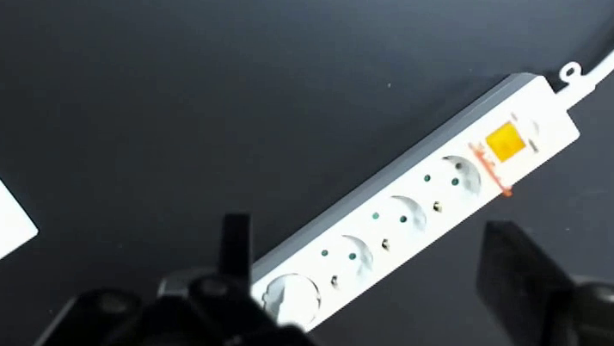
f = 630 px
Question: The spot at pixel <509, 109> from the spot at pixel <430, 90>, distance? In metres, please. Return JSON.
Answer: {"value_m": 0.055}

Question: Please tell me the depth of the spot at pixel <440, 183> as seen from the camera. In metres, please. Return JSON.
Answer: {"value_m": 0.419}

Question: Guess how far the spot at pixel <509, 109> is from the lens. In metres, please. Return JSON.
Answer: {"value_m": 0.407}

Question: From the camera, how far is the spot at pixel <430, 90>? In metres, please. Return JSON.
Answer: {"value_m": 0.439}

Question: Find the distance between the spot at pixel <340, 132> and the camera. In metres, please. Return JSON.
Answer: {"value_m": 0.437}

